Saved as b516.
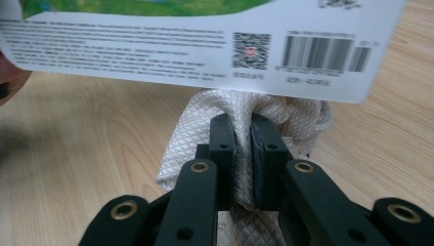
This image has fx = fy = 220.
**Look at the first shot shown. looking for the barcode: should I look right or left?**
right

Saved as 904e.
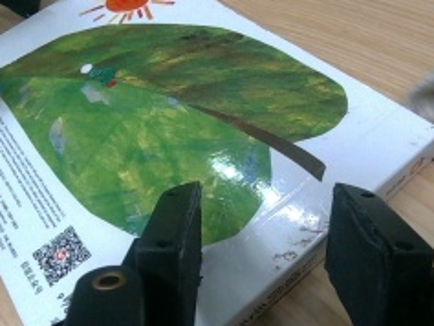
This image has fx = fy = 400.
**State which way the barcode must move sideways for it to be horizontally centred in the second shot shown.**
right

